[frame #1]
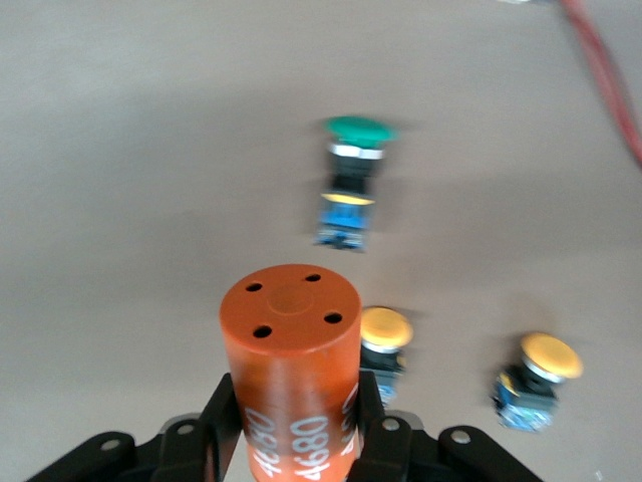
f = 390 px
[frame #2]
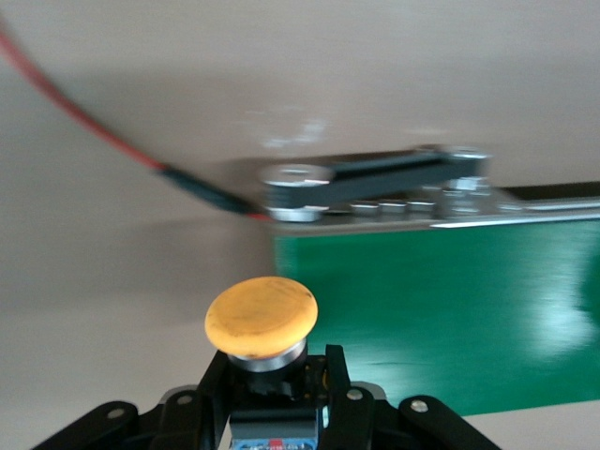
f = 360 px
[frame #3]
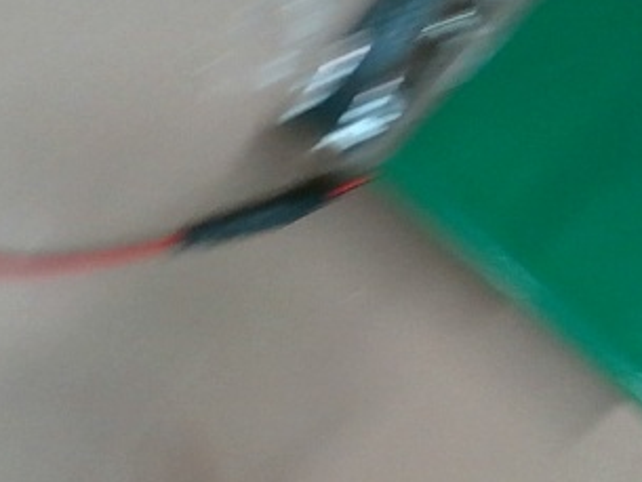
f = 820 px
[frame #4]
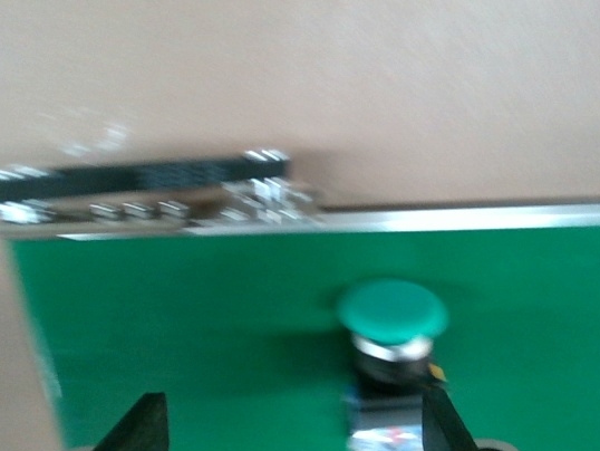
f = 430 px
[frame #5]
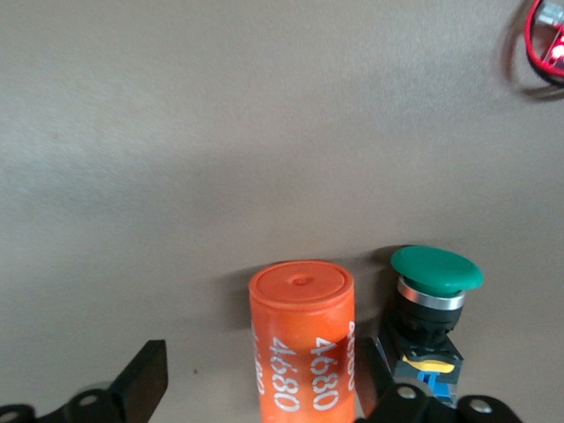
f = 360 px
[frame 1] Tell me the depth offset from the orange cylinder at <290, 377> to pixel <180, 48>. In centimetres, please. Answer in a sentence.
The front-to-back separation from the orange cylinder at <290, 377> back to pixel <180, 48> is 12.0 centimetres.
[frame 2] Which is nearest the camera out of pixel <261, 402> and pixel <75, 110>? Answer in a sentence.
Between pixel <75, 110> and pixel <261, 402>, the nearer to the camera turns out to be pixel <261, 402>.
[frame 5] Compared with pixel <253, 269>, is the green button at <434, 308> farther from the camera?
No.
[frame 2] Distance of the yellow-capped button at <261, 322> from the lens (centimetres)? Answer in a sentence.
The z-distance from the camera to the yellow-capped button at <261, 322> is 11.6 centimetres.
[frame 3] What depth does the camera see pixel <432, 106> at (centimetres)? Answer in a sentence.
Pixel <432, 106> sits 23.0 centimetres from the camera.
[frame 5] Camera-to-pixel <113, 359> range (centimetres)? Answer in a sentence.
Pixel <113, 359> lies at roughly 19.3 centimetres from the camera.
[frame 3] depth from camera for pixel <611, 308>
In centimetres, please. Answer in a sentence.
The scene depth at pixel <611, 308> is 25.8 centimetres.
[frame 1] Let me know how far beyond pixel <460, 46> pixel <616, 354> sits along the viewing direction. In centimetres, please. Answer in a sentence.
The additional distance from the camera to pixel <616, 354>, beyond pixel <460, 46>, is 9.1 centimetres.
